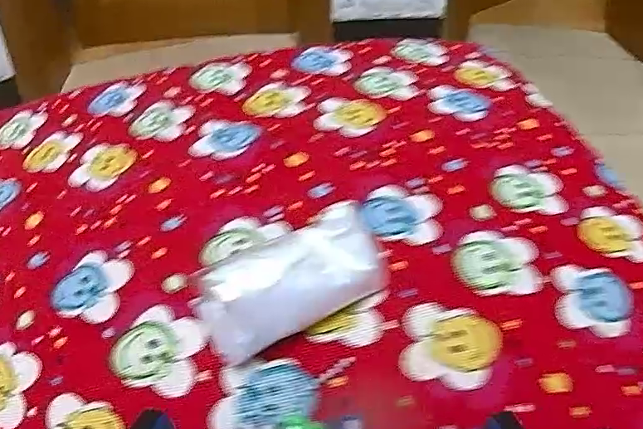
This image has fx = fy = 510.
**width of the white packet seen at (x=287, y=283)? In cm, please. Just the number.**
3.3

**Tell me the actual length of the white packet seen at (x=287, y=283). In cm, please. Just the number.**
7.0

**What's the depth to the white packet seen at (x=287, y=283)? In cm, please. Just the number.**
17.5

